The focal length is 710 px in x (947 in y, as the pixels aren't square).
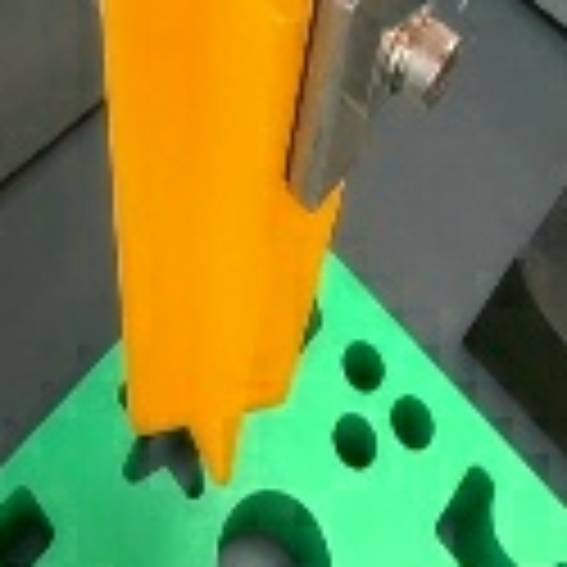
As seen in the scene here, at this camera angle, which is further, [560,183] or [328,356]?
[560,183]

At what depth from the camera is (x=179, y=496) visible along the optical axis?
13.33 inches

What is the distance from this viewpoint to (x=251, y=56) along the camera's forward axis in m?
0.122

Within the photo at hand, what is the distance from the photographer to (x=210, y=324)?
18.3cm

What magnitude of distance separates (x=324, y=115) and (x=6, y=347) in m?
0.328

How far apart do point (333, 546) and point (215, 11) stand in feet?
0.836

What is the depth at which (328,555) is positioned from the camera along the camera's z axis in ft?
1.129

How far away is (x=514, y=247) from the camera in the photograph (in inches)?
19.57

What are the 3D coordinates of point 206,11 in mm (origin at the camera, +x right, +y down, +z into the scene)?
(-14, -37, 127)

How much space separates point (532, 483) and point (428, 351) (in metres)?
0.094

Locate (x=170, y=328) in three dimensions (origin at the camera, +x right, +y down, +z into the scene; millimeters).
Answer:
(-31, 9, 192)

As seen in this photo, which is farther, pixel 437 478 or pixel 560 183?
pixel 560 183

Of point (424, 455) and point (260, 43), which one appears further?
point (424, 455)

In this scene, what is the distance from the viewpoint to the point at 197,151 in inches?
5.91

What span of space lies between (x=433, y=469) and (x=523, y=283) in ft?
0.312

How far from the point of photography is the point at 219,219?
0.514 ft

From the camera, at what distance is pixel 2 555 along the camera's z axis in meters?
0.345

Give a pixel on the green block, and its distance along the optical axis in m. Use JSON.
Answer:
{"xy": [97, 460], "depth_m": 0.337}
